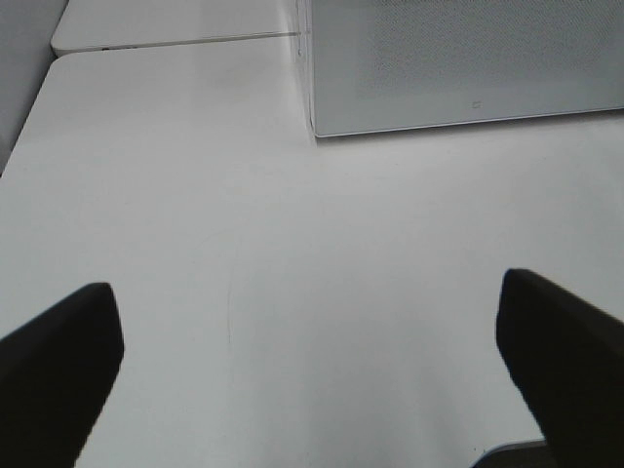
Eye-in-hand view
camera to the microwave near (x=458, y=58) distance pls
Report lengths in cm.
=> approx. 46.2 cm
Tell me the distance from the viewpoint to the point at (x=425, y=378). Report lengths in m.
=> approx. 0.358 m
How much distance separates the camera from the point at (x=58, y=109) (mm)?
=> approx. 596 mm
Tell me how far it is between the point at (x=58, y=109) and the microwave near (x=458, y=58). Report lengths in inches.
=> approx. 18.5 in
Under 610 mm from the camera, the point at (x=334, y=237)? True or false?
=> true
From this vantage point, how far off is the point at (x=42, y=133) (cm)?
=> approx. 56.7 cm
